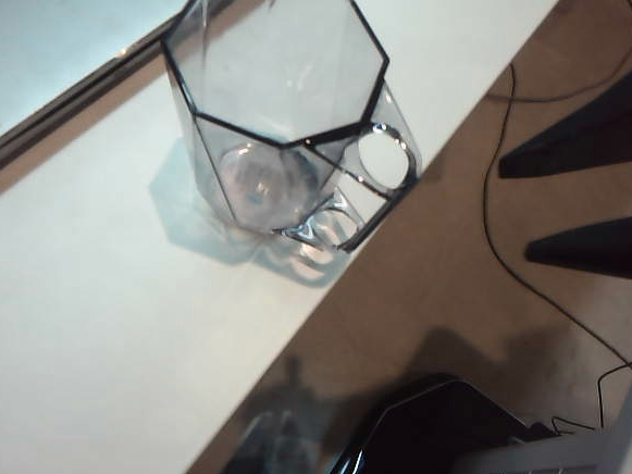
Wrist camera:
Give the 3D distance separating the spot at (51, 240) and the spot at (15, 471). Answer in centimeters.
10.1
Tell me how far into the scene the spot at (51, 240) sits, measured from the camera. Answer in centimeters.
24.1
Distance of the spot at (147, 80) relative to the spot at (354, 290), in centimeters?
77.1
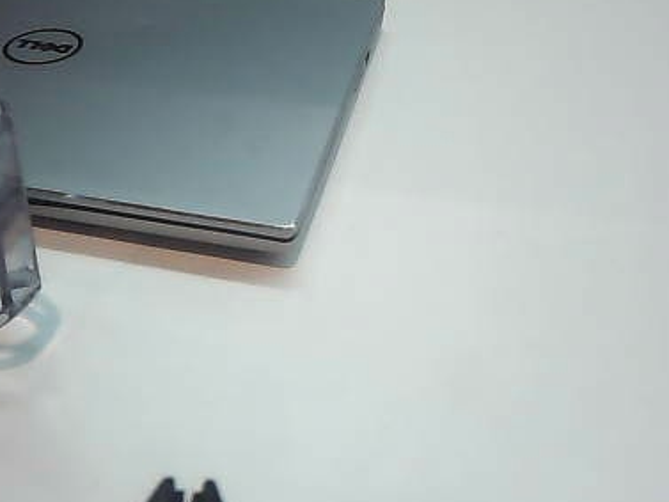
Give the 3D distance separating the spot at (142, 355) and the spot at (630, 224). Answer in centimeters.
20.1
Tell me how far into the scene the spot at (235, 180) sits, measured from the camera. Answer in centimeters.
31.8
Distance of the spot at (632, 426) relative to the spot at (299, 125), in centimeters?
17.6
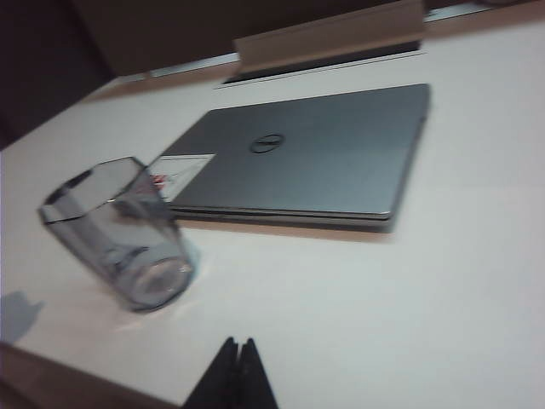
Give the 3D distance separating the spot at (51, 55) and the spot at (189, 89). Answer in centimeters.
256.3
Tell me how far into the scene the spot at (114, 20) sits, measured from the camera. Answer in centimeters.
90.2
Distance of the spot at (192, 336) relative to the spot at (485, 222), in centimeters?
22.2
